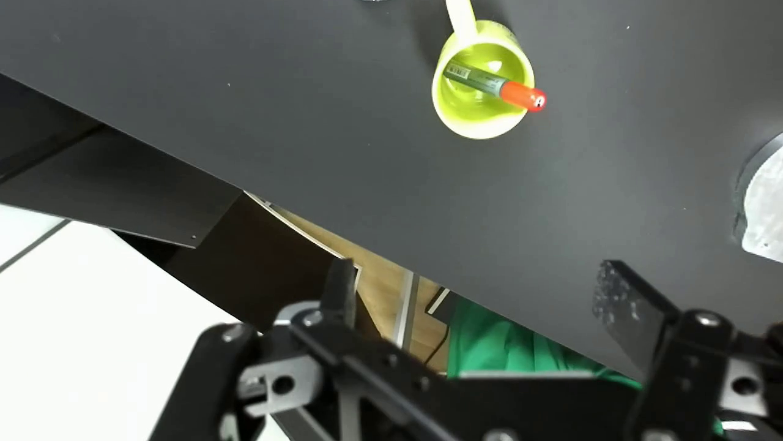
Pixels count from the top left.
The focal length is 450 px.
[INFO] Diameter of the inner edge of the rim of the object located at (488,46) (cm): 8.1 cm
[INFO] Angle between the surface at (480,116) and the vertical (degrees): 0°
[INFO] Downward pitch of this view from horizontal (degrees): 55°
